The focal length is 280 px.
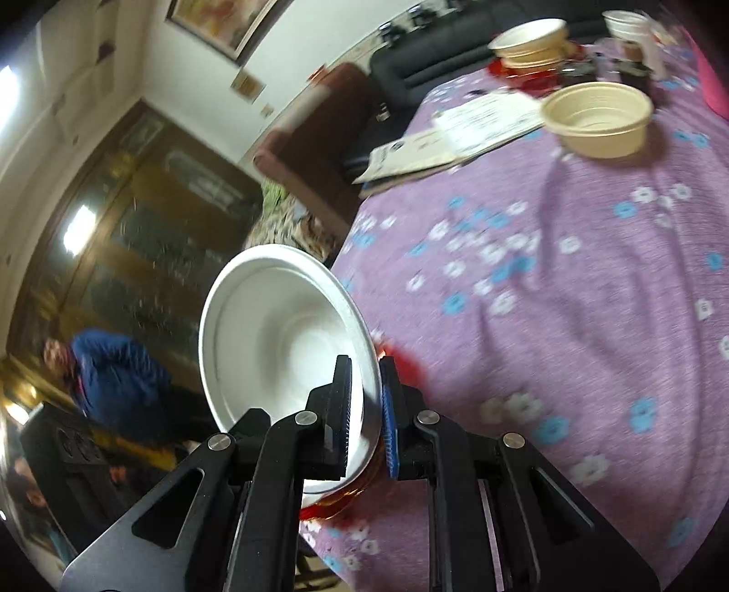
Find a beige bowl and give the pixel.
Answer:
(597,119)

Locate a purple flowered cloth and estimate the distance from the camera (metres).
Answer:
(569, 318), 0.168 metres

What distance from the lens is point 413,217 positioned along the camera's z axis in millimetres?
358

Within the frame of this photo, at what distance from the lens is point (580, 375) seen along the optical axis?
145 mm

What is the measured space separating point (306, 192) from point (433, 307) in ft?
3.963

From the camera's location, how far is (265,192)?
8.191ft

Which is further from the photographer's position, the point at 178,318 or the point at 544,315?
the point at 178,318

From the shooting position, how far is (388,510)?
0.182 m

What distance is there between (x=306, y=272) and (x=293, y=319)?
0.059 m

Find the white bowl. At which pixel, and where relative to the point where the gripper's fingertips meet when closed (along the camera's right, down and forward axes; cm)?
[283, 345], offset (-5.2, -0.5, 4.8)

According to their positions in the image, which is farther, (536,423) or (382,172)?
(382,172)

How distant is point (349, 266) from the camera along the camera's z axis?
15.43 inches

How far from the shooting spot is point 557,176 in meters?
0.220

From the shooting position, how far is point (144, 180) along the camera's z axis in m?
2.209

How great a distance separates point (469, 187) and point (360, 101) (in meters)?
1.499

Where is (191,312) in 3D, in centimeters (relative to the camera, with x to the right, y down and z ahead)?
(-183.3, 16.5, 264.1)

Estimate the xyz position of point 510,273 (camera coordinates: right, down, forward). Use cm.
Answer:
(13.3, -2.1, 22.4)

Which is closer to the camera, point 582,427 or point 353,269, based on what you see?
point 582,427

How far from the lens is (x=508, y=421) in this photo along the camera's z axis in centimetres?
16.7

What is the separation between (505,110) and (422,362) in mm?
398
